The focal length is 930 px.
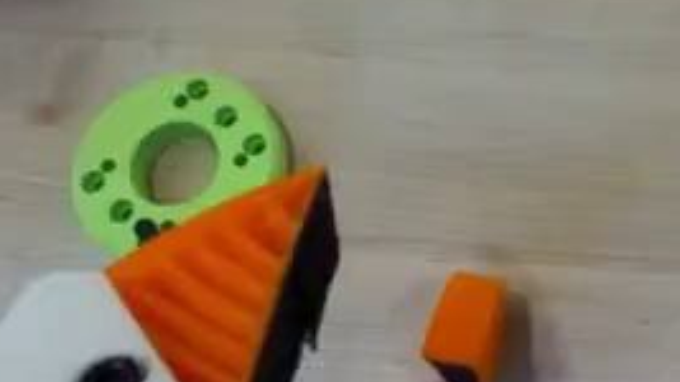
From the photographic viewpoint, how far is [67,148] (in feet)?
1.500

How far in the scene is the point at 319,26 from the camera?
1.480 feet

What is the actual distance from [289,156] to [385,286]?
2.87 inches

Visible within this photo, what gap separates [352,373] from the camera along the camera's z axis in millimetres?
403

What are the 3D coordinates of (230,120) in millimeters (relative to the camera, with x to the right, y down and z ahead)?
(-47, -32, 436)

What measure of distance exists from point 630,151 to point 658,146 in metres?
0.013

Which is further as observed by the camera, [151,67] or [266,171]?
[151,67]

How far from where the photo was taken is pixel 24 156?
460 mm

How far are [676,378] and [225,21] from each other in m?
0.264

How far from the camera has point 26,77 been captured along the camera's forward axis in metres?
0.472

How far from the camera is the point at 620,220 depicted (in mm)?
397

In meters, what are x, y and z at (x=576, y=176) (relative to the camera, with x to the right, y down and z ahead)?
(0.105, -0.005, 0.406)

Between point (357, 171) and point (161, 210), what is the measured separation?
0.083 meters

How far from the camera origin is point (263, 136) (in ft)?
1.372

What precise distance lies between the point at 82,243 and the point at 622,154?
24.1 cm

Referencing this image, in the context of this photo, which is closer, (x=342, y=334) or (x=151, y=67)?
(x=342, y=334)

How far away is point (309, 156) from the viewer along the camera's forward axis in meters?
0.434

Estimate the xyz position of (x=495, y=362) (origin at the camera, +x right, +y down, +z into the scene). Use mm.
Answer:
(64, 71, 386)

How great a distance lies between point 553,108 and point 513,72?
0.026 m

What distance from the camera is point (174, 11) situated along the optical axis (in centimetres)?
46.8
